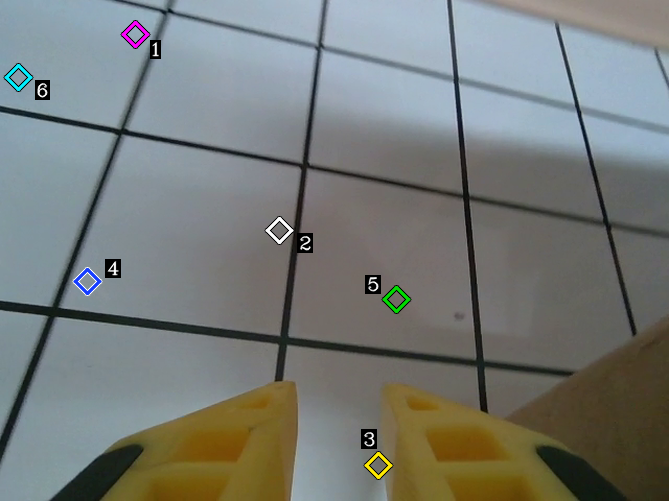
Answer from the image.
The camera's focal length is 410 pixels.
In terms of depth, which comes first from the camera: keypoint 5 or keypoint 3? keypoint 3
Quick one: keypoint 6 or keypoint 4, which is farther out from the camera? keypoint 6
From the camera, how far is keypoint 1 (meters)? 0.249
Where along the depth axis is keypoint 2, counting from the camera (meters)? 0.215
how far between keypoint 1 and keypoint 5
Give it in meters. 0.222
